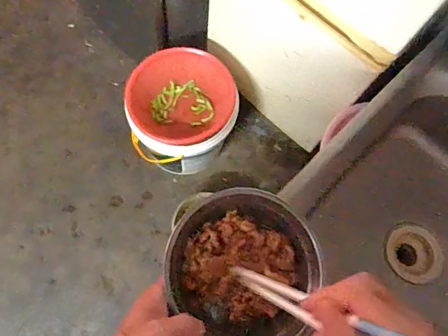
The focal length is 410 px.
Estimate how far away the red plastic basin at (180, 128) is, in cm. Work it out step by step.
Edge pixels: (123, 94), (237, 94)
Physical size ~ 34.0 cm
Apparent size = 237 - 123 = 114 px
Distance from the camera = focal length * physical size / apparent size = 410 * 34.0 / 114 = 122.3 cm
